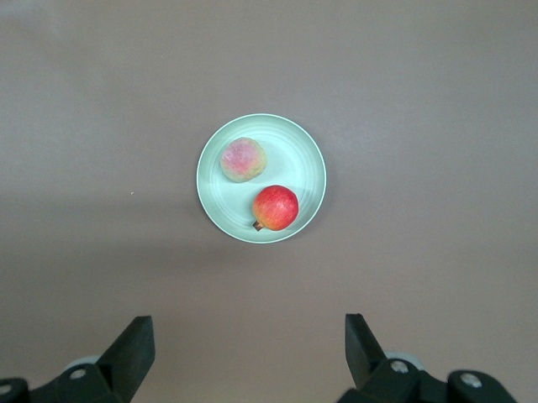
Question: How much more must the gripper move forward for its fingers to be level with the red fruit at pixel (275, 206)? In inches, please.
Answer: 14.3 inches

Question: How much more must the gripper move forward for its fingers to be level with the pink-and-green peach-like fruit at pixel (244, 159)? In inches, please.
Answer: 14.5 inches

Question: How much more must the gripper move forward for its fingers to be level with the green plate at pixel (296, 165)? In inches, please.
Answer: 17.0 inches

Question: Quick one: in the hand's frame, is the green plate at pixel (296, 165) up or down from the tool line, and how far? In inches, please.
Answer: 3.0 inches up

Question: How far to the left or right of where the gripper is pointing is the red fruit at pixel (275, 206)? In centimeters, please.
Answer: 2.1 centimeters right

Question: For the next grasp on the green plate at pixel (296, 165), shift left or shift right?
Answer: right

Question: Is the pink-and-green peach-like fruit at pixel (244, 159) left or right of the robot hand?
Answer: left

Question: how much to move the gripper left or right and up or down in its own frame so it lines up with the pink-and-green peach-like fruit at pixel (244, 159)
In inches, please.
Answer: 1.1 inches left / 3.4 inches up

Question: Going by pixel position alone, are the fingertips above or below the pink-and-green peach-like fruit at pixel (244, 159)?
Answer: below

